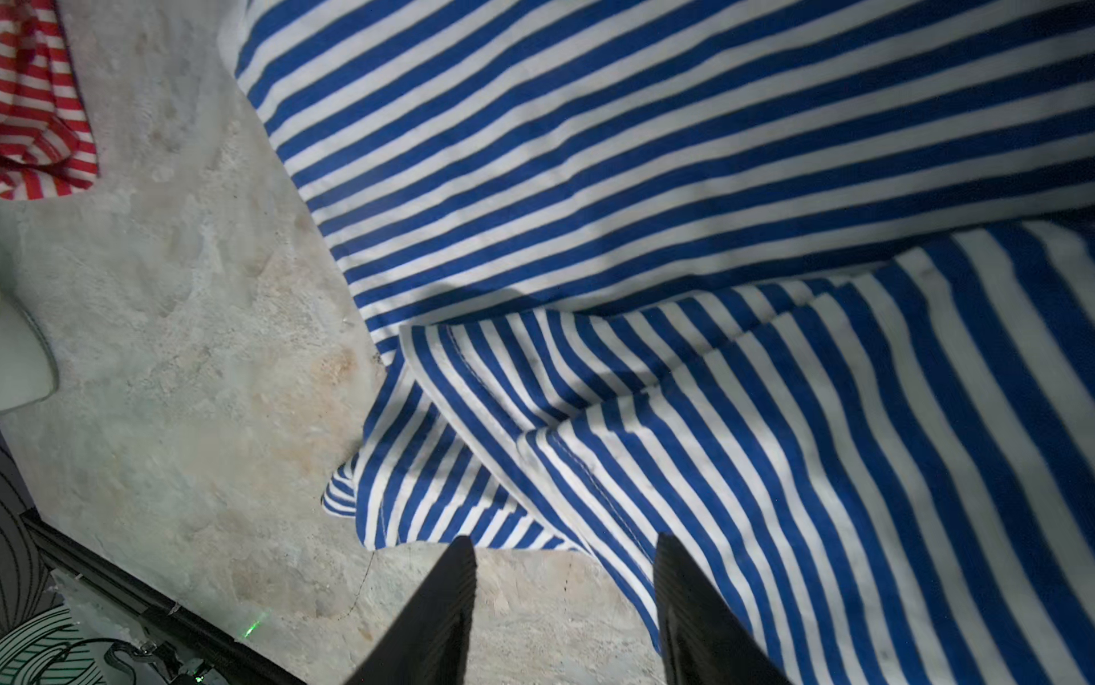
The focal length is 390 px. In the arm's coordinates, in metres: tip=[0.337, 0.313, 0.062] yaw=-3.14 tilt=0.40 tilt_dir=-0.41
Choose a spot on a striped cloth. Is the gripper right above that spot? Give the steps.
Striped cloth: pixel (553, 167)
Spot straight below the gripper: (596, 468)
Offset right in the picture ≈ -0.021 m
Offset up in the picture ≈ 0.087 m
Picture right, in the arm's axes = (cos(yaw), sin(yaw)) = (cos(-3.14), sin(-3.14)) = (-1.000, -0.002)
Picture up, in the arm's axes = (-sin(yaw), cos(yaw)) = (0.002, -1.000)
Move = offset right × picture right + offset up × picture up = -0.021 × (-1.000, -0.002) + 0.087 × (0.002, -1.000) = (0.021, -0.087) m
Goal = tip + move = (0.337, 0.313) + (0.021, -0.087) = (0.358, 0.226) m
Distance to move = √(0.021² + (-0.087)²) = 0.089 m
Lined up (within 0.02 m)? 0.089 ≥ 0.02, so no
